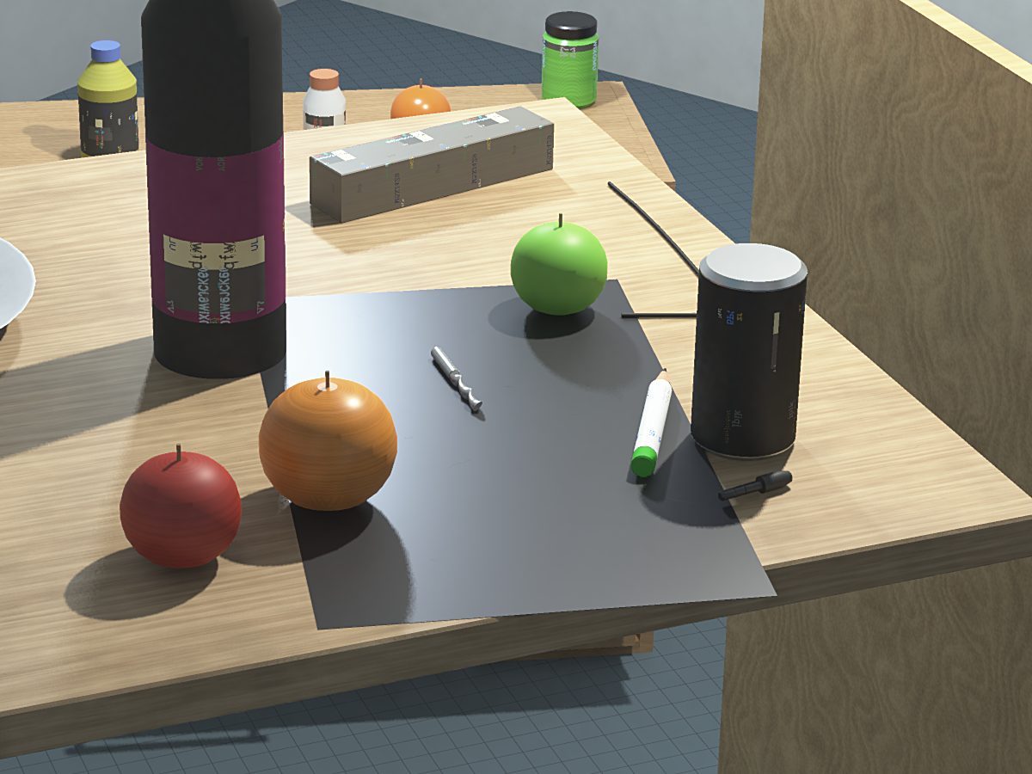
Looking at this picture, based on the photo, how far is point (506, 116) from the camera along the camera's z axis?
2.23 metres

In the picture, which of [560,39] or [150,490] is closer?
[150,490]

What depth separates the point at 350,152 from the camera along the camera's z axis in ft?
7.06

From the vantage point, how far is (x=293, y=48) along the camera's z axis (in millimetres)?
5097

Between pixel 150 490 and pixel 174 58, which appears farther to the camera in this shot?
pixel 174 58

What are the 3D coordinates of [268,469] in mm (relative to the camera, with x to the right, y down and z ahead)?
(-146, 48, 1716)

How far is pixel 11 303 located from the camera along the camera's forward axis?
1.95 metres

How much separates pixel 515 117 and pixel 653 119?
262.2 cm

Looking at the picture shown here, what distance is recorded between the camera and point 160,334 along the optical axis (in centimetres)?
190.4

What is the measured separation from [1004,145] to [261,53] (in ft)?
1.92

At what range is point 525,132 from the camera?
2.20 meters

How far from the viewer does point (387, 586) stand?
1662 mm

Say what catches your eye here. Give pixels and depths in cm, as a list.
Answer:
- marker (652, 426): 181.5 cm

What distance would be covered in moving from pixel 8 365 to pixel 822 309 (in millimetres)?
772

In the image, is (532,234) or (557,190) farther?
(557,190)

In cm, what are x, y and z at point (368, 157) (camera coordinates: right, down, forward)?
(-10.8, -16.9, 214.4)

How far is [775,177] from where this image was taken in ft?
8.05

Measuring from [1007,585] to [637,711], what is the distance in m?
1.06
